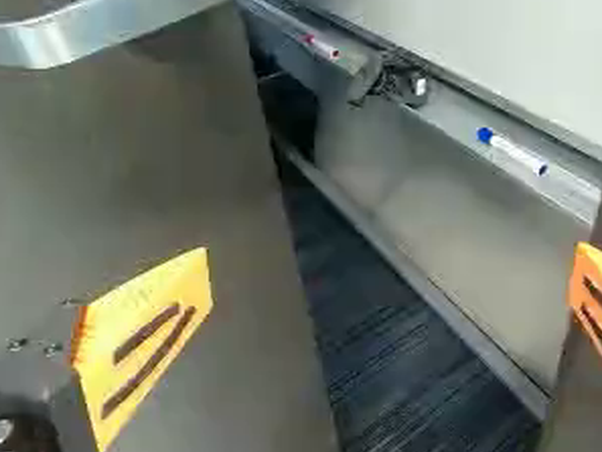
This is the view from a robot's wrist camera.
Q1. how much farther is the lever handle located at [49, 37] compared to pixel [126, 392]
No need to be exact. Spell it out.
A1. Nine centimetres.

Q2. I want the one farther from the camera, pixel [197, 260] or pixel [151, 175].
A2. Pixel [151, 175].

Q3. From this vantage point, how far off is pixel [398, 157]? No need to be exact. Spell it out.
A3. One hundred twenty-one centimetres.

Q4. I wonder if pixel [343, 398] is further away from the camera than pixel [497, 187]. Yes or no?
A4. Yes.

